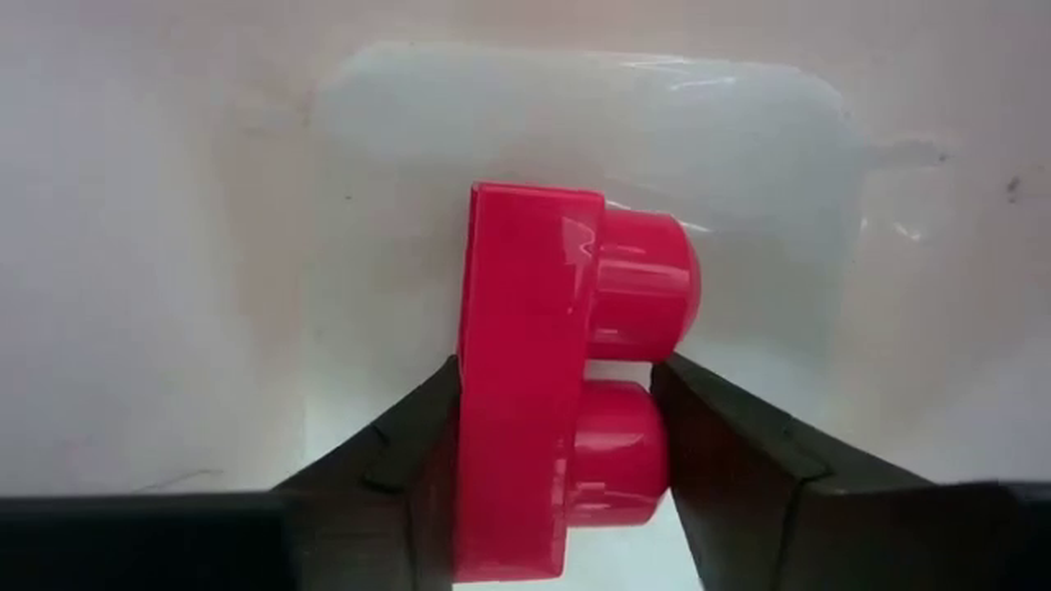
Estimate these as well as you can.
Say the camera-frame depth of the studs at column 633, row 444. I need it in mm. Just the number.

90

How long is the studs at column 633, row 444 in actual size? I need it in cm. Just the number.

2.5

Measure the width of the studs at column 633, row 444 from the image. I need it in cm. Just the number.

1.6

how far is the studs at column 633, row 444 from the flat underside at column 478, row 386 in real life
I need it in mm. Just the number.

29

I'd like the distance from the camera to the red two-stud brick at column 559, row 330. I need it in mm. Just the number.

84

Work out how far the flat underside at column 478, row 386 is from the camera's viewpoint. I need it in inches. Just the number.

3.3

